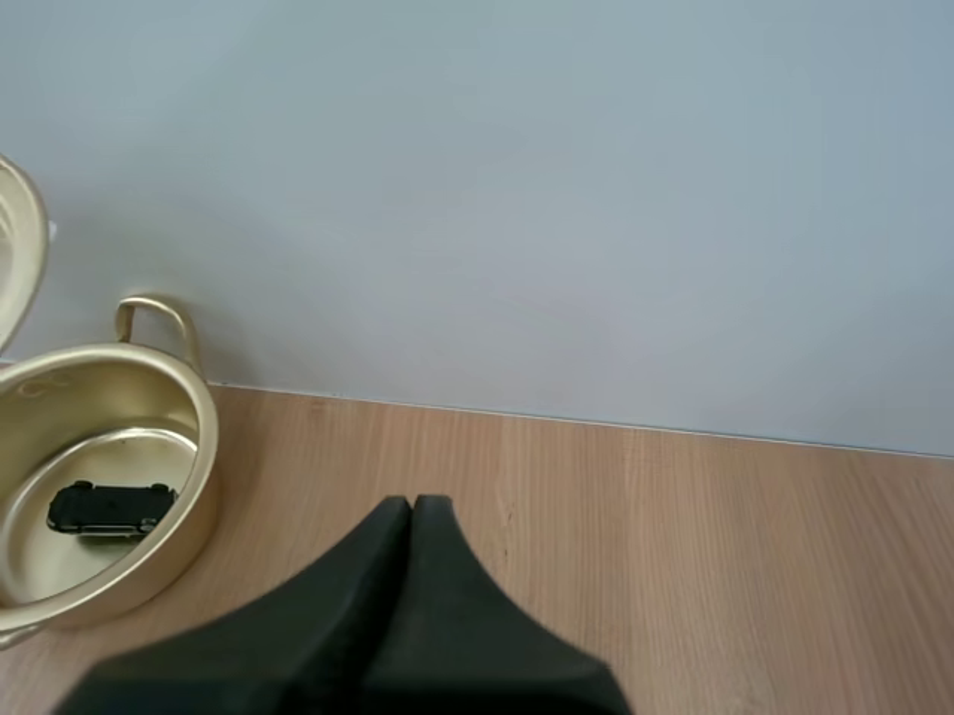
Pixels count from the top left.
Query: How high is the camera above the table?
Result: 341 mm
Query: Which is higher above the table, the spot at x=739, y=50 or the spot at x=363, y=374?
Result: The spot at x=739, y=50
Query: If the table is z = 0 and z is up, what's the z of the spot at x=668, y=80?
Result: 241 mm
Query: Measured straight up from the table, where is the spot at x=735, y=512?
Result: 0 mm
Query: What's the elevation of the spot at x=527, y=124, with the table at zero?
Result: 219 mm
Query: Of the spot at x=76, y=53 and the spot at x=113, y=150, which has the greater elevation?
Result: The spot at x=76, y=53
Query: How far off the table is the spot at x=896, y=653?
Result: 0 mm
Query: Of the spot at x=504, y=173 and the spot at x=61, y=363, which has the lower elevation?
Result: The spot at x=61, y=363
